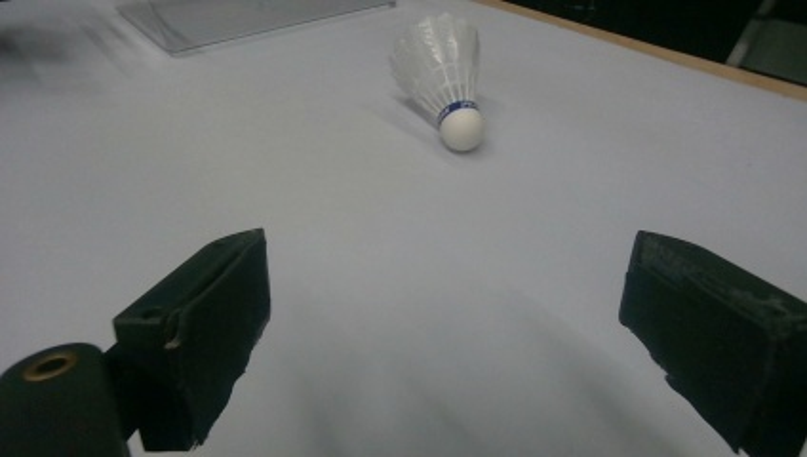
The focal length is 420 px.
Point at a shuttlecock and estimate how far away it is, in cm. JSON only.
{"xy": [442, 79], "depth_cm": 24.6}
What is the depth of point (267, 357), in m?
0.150
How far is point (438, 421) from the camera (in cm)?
13.5
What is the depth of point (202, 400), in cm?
6.5
